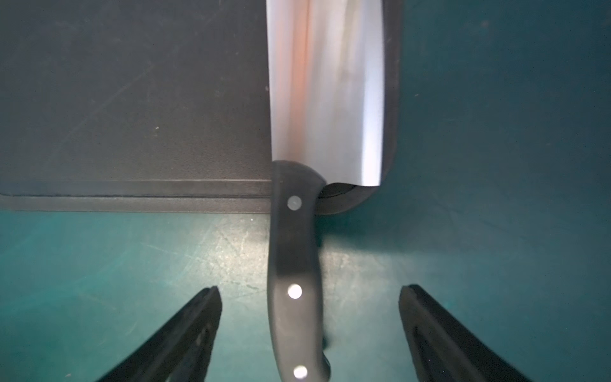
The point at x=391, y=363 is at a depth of 146 mm.
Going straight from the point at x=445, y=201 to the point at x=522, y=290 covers 74 mm.
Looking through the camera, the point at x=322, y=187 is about 133 mm away.
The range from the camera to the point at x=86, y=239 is 150 mm.
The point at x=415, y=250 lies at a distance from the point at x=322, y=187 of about 71 mm.
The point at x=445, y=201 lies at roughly 134 mm from the camera.
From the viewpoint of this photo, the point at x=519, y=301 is 138 mm away.
